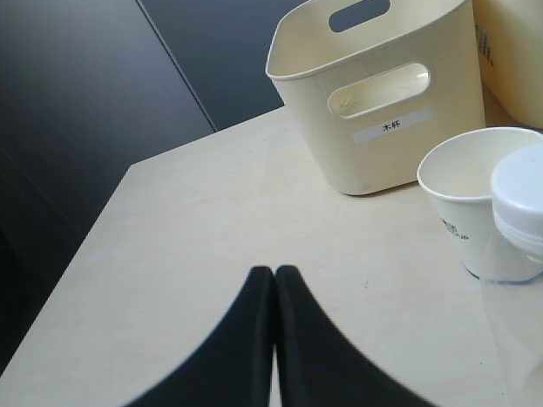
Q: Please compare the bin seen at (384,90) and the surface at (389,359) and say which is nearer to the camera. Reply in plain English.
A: The surface at (389,359) is the nearer one.
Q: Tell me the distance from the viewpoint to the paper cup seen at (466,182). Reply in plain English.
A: That's 31.2 cm.
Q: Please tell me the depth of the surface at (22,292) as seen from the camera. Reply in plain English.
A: That's 112.9 cm.
